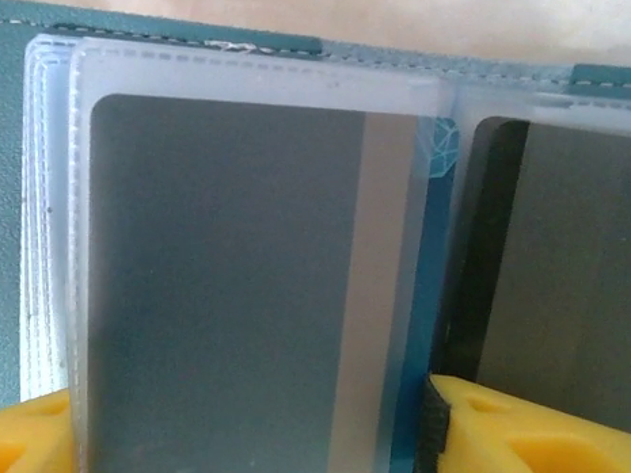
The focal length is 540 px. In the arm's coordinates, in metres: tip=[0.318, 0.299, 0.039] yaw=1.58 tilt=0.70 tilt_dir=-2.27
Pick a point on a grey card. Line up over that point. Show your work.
Grey card: at (224, 308)
Where the gripper would land: (268, 406)
Error right in the picture ≈ 0.004 m
Error up in the picture ≈ 0.021 m
Picture right, in the arm's axes = (cos(yaw), sin(yaw)) = (cos(1.58), sin(1.58)) = (-0.009, 1.000)
Picture up, in the arm's axes = (-sin(yaw), cos(yaw)) = (-1.000, -0.009)
Move = error right · picture right + error up · picture up = 0.004 · (-0.009, 1.000) + 0.021 · (-1.000, -0.009) = (-0.021, 0.004) m
Target = tip + move = (0.318, 0.299) + (-0.021, 0.004) = (0.297, 0.303) m
Distance to move = √((-0.021)² + 0.004²) = 0.021 m
Lined up before the move (within 0.02 m)? 0.021 ≥ 0.02, so no
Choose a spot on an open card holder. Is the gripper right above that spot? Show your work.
Open card holder: at (0, 213)
Where the gripper would land: (268, 406)
Error right in the picture ≈ -0.036 m
Error up in the picture ≈ 0.034 m
Picture right, in the arm's axes = (cos(yaw), sin(yaw)) = (cos(1.58), sin(1.58)) = (-0.009, 1.000)
Picture up, in the arm's axes = (-sin(yaw), cos(yaw)) = (-1.000, -0.009)
Move = error right · picture right + error up · picture up = -0.036 · (-0.009, 1.000) + 0.034 · (-1.000, -0.009) = (-0.034, -0.036) m
Target = tip + move = (0.318, 0.299) + (-0.034, -0.036) = (0.284, 0.263) m
Distance to move = √((-0.034)² + (-0.036)²) = 0.050 m
Lined up (within 0.02 m)? 0.050 ≥ 0.02, so no
